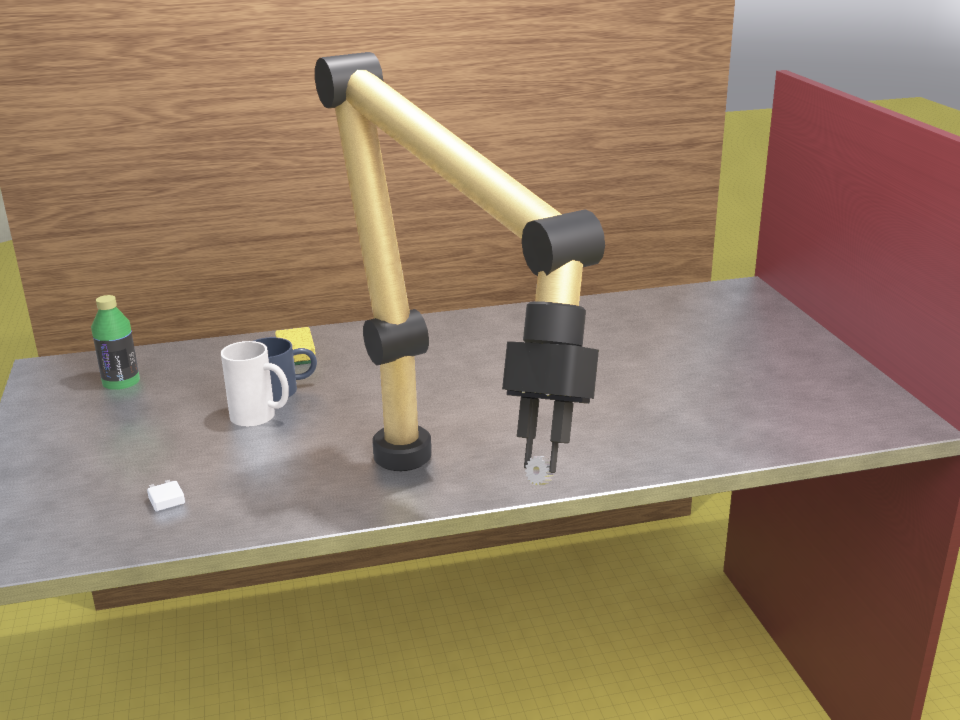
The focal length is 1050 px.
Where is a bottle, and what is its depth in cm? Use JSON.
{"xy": [114, 346], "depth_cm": 170.6}
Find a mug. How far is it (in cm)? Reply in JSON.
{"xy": [250, 383], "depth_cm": 159.2}
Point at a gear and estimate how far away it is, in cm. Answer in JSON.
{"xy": [534, 470], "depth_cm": 117.6}
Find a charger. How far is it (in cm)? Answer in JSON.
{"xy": [165, 495], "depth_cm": 142.2}
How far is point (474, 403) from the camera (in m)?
1.676
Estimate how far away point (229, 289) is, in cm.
214.0
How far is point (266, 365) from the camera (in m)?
1.595
